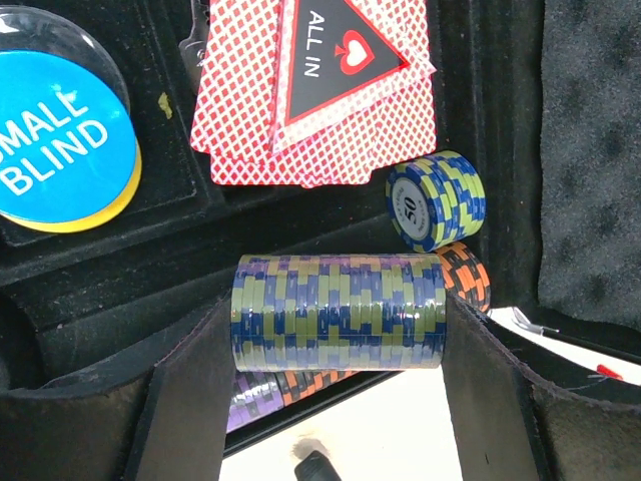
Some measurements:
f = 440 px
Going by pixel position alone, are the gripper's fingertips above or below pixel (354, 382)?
In the photo, the gripper's fingertips are above pixel (354, 382).

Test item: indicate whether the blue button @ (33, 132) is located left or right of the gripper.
Looks like left.

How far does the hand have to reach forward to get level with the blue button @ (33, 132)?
2.7 cm along the approach axis.

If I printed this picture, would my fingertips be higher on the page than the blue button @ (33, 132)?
No.

